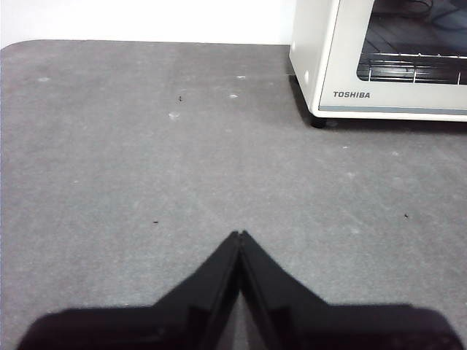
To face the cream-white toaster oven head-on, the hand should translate 5 in right and 3 in up.
